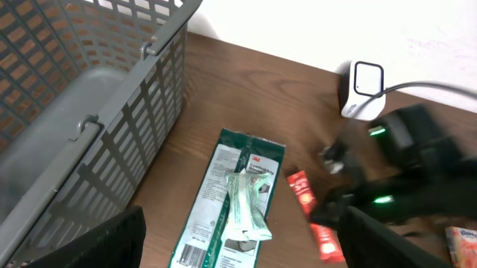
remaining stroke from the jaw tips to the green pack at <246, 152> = 14.2 in
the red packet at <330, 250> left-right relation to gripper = right
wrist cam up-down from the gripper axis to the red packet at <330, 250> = down: 11.2 in
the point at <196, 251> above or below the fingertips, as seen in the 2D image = below
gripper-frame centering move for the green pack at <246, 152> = right: 0.5 in, down: 7.1 in
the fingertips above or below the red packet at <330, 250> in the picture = above
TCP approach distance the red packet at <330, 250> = 8.2 in
